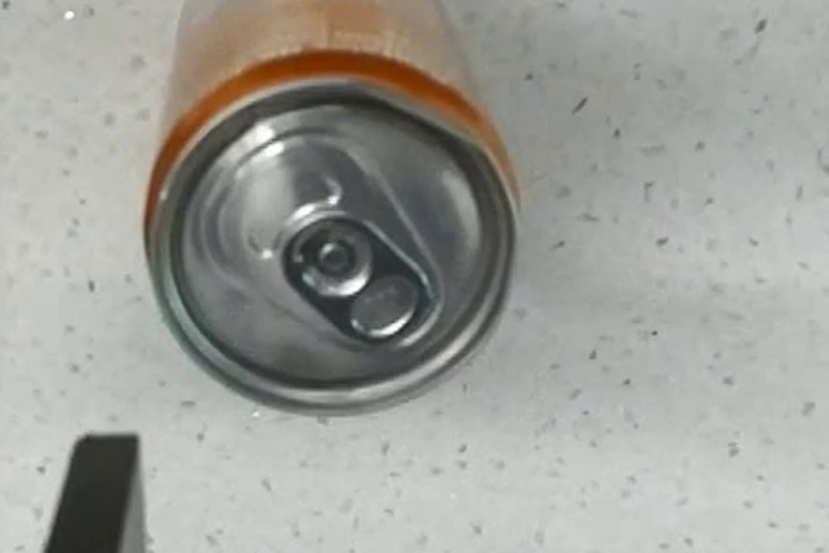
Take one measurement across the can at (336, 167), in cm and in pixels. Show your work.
Real size ≈ 5.2 cm
Edges: (159, 135), (517, 200)
Size in the image = sqrt((517 - 159)^2 + (200 - 135)^2) = 364 px
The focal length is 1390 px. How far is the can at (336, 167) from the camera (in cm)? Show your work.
Depth = focal length * real size / size in the image = 1390 * 5.2 / 364 = 19.9 cm
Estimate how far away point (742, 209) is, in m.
0.31
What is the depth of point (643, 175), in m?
0.31
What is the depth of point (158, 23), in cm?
29.0
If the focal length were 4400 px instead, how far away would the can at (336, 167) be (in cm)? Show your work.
Depth = focal length * real size / size in the image = 4400 * 5.2 / 364 = 62.9 cm
